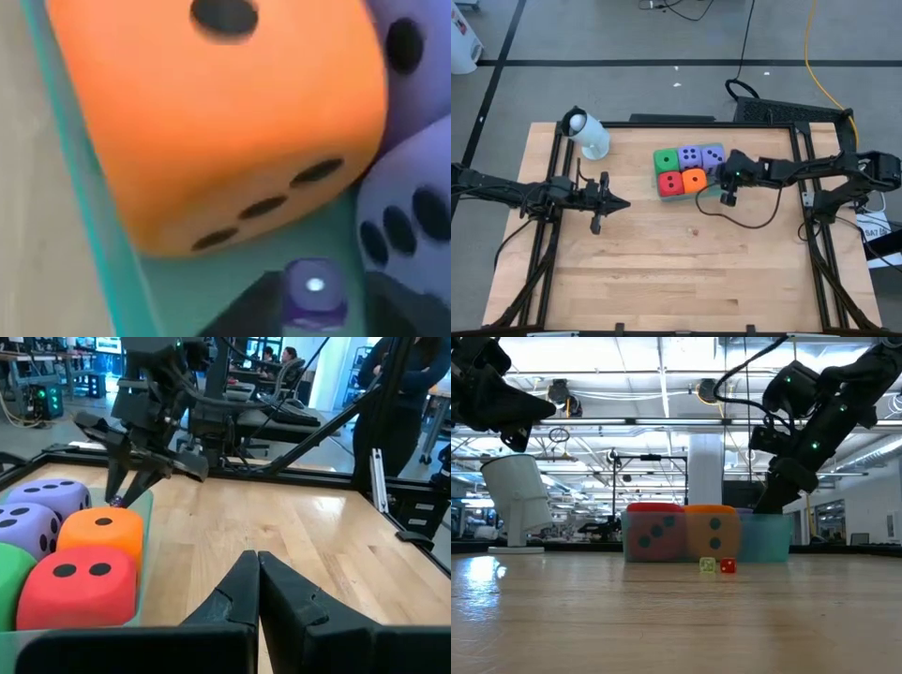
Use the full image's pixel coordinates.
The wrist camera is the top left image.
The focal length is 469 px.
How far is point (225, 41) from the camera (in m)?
0.11
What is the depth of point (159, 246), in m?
0.14
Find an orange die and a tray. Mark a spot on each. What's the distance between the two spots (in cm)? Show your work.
Orange die: at (212, 96), depth ≈ 10.7 cm
Tray: at (198, 292), depth ≈ 16.7 cm
Difference across the image ≈ 5.6 cm
Depth difference = 16.7 − 10.7 = 6.0 cm
Straight-line distance = √(difference across the image² + depth difference²) = √(5.6² + 6.0²) = 8.2 cm
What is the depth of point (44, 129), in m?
0.18
